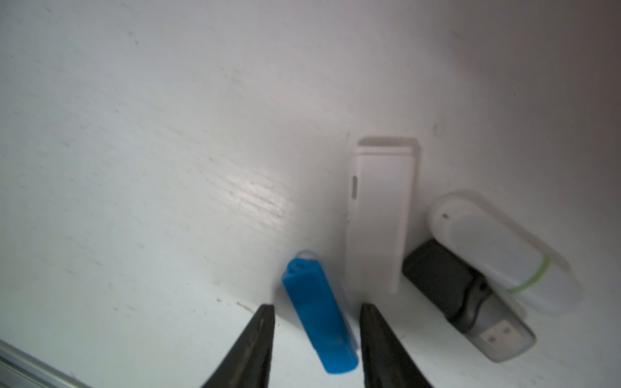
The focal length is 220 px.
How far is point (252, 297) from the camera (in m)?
0.097
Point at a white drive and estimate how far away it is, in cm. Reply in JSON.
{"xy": [379, 214], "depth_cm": 7.8}
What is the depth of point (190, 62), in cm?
7.1
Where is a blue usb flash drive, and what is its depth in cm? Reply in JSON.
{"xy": [316, 312], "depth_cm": 8.7}
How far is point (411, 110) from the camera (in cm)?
6.7
